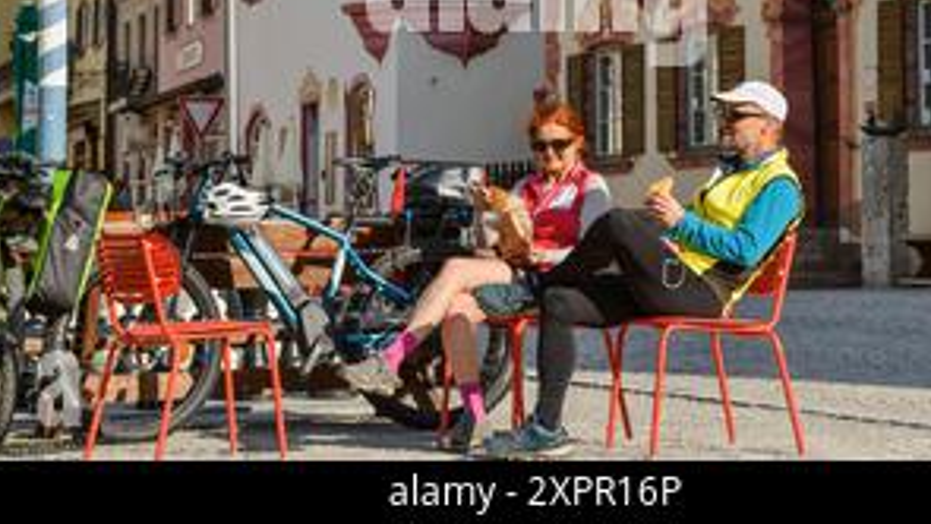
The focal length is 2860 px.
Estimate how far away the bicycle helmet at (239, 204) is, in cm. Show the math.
Endpoints: (201, 204), (269, 204)
Actual size ≈ 27.9 cm
Size in pixels = 269 - 201 = 68 px
Distance from the camera = focal length * actual size / size in pixels = 2860 * 27.9 / 68 = 1173.4 cm
